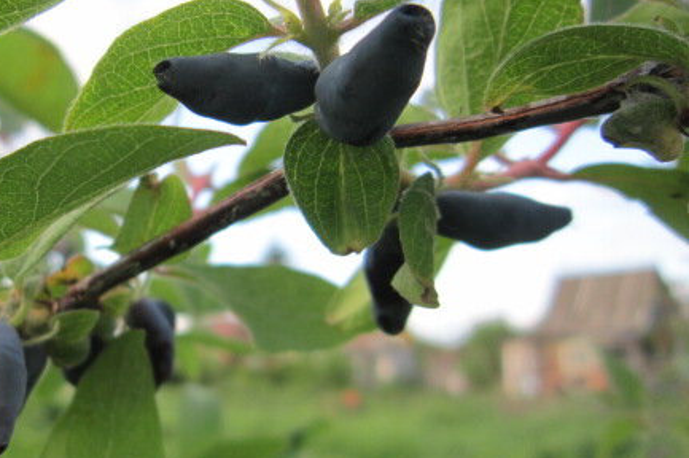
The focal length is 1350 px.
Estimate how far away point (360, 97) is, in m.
0.178
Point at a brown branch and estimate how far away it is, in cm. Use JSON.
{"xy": [280, 186], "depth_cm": 21.2}
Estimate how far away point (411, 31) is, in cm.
17.3
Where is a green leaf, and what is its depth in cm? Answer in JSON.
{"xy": [43, 190], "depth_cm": 19.7}
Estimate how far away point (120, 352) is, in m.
0.243
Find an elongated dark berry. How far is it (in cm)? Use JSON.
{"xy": [239, 85], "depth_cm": 18.6}
